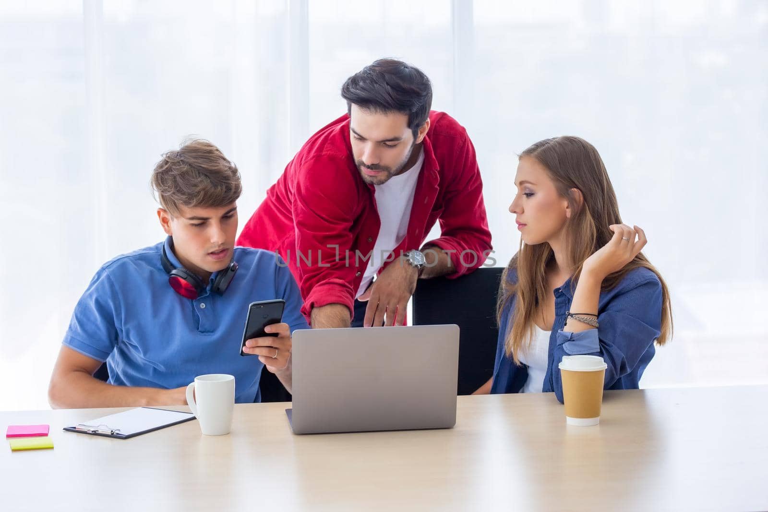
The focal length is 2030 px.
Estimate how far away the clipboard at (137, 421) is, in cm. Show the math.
Edge pixels: (63, 429), (195, 418)
Real size ≈ 26.7 cm
Size in pixels = √((195 − 63)² + (429 − 418)²) = 132 px
Distance from the camera = focal length × real size ÷ size in pixels = 2030 × 26.7 ÷ 132 = 410.6 cm
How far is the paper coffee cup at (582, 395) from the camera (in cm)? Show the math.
Edge pixels: (582, 355), (582, 426)
Real size ≈ 14.3 cm
Size in pixels = 426 − 355 = 71 px
Distance from the camera = focal length × real size ÷ size in pixels = 2030 × 14.3 ÷ 71 = 408.9 cm
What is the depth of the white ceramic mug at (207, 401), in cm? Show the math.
Edge pixels: (210, 374), (210, 435)
Real size ≈ 12.2 cm
Size in pixels = 435 − 374 = 61 px
Distance from the camera = focal length × real size ÷ size in pixels = 2030 × 12.2 ÷ 61 = 406.0 cm
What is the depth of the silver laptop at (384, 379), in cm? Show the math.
Edge pixels: (291, 381), (458, 375)
Real size ≈ 32.8 cm
Size in pixels = √((458 − 291)² + (381 − 375)²) = 167 px
Distance from the camera = focal length × real size ÷ size in pixels = 2030 × 32.8 ÷ 167 = 398.7 cm
